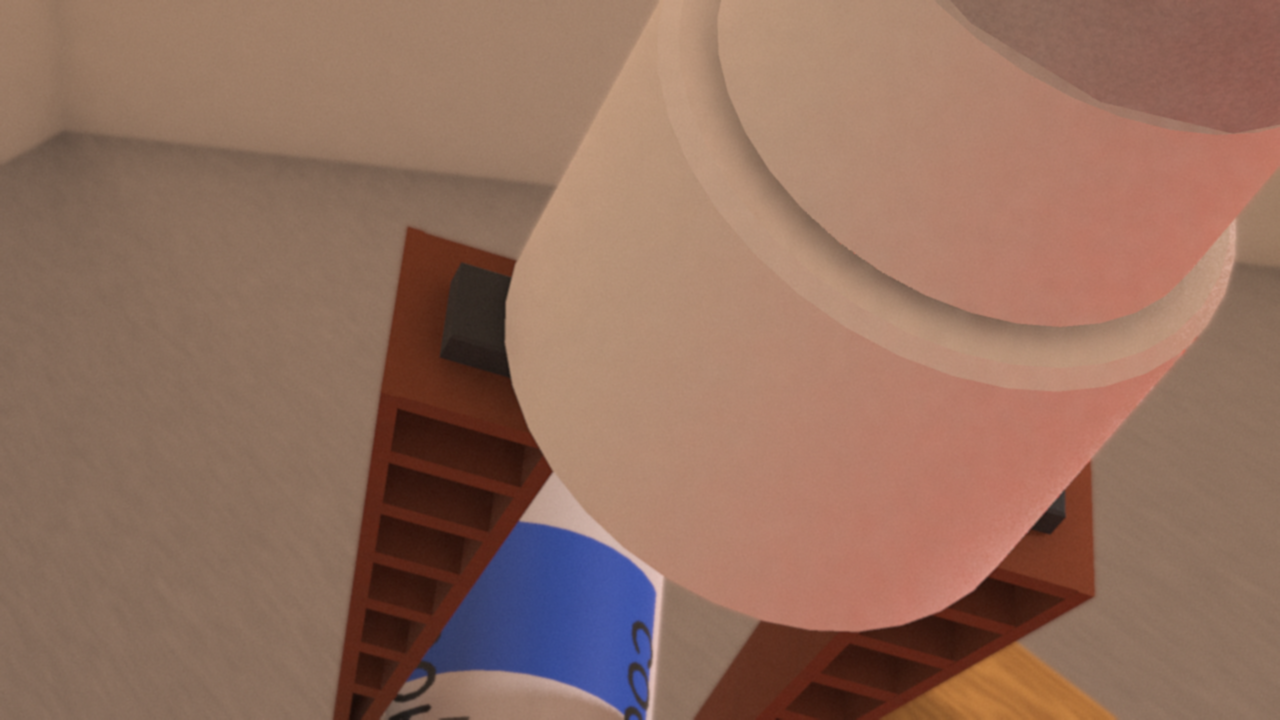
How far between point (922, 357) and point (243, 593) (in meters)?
2.62

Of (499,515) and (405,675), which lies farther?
(405,675)

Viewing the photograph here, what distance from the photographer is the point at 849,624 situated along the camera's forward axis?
1.316 feet

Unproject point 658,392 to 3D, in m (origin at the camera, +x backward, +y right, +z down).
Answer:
(-0.377, 0.002, 0.004)

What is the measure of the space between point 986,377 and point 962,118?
0.04 metres

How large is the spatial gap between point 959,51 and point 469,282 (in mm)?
111

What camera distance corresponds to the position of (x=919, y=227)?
0.34 metres

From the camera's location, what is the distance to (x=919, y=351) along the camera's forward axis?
35.3cm

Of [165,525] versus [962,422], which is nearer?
[962,422]

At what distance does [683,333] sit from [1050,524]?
0.09 meters

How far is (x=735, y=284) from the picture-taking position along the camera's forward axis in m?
0.36

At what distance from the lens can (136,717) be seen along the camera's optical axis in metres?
2.67

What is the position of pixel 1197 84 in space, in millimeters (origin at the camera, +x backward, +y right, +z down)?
(-319, 61, -30)

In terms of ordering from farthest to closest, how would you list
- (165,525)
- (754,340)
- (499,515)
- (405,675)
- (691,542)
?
(165,525) > (405,675) > (499,515) > (691,542) > (754,340)

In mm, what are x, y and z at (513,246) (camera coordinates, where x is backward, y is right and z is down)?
(-3990, -173, -155)

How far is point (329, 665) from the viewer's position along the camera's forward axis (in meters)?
2.78

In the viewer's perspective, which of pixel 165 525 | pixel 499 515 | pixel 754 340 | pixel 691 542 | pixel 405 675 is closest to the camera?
pixel 754 340

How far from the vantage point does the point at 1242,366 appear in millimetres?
3619

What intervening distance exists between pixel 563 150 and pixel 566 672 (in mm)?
3756

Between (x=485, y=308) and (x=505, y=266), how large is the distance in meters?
0.02

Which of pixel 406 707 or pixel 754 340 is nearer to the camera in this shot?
pixel 754 340

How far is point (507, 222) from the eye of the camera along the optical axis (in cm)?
409.0

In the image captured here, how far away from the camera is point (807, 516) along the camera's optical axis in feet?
1.24
